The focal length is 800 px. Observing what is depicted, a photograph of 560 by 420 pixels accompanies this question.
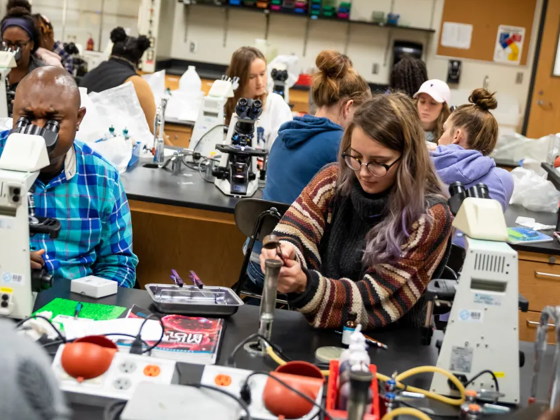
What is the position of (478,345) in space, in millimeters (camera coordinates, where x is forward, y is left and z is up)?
(1639, -410, -279)

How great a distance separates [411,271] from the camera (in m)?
2.02

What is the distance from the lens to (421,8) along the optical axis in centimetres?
769

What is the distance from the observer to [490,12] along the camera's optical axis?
7616 mm

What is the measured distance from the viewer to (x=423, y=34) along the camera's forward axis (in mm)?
7717

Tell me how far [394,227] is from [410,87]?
9.25 feet

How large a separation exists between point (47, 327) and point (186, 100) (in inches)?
149

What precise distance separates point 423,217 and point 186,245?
1848 millimetres

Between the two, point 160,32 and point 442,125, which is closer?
point 442,125

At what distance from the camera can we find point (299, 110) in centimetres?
721

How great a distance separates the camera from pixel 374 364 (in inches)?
69.1

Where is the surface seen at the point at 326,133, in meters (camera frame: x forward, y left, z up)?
(3.11, -0.18, 0.30)

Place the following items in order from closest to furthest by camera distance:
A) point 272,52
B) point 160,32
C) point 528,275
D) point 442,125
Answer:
point 528,275 < point 442,125 < point 272,52 < point 160,32

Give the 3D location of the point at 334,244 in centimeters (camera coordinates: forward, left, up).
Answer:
(219, -15, -10)

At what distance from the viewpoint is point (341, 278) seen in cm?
205

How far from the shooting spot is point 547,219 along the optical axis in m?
3.90

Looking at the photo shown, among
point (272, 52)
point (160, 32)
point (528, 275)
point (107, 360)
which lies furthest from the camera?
point (160, 32)

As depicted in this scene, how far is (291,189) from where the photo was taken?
10.3 ft

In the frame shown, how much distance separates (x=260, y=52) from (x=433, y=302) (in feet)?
9.51

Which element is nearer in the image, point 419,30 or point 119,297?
point 119,297

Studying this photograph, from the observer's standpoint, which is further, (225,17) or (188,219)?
(225,17)

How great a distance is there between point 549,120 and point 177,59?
3.71 metres

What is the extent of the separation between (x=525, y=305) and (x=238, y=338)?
0.64 m
